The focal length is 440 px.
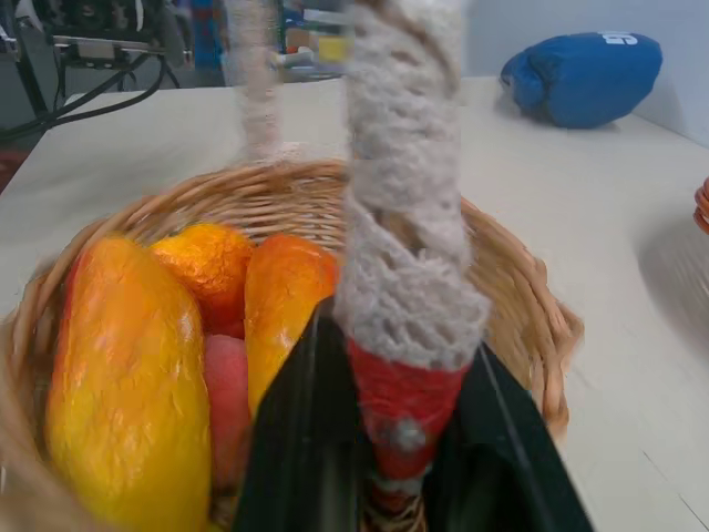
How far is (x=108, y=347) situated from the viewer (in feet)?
0.435

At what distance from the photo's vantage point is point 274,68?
0.677ft

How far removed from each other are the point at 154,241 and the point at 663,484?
0.860 feet

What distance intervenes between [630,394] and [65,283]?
27.8 centimetres

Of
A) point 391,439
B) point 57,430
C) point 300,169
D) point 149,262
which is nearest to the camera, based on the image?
point 391,439

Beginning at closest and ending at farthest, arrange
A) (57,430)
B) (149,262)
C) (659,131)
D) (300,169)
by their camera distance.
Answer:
(57,430) < (149,262) < (300,169) < (659,131)

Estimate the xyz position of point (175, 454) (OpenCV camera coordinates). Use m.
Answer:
(-0.050, 0.055, 0.123)

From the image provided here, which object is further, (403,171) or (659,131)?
(659,131)

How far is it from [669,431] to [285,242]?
0.215m

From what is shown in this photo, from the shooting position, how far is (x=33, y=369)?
5.66 inches

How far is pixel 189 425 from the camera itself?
130 mm

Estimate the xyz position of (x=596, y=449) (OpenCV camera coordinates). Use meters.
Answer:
(0.120, 0.092, 0.212)

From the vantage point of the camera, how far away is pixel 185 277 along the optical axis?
7.48 inches

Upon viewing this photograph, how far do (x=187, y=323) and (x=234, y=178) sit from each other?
0.094 meters

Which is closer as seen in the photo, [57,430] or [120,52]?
[57,430]

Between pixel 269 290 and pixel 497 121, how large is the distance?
1.595 ft

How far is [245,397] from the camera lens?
0.153 m

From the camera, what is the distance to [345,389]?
2.38 inches

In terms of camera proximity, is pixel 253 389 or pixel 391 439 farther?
pixel 253 389

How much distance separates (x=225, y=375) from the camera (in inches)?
6.18

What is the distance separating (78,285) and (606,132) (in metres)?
0.605

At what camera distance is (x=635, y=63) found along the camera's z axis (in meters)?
0.515

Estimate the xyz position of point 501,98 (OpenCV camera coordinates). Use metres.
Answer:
(0.216, -0.237, 0.630)
